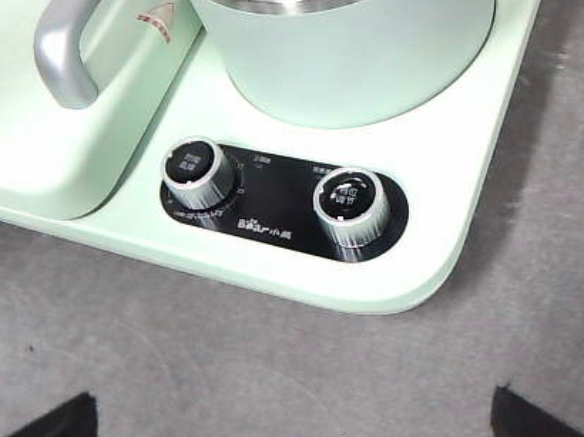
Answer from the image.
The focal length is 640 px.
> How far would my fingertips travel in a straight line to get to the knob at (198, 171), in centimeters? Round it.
22 centimeters
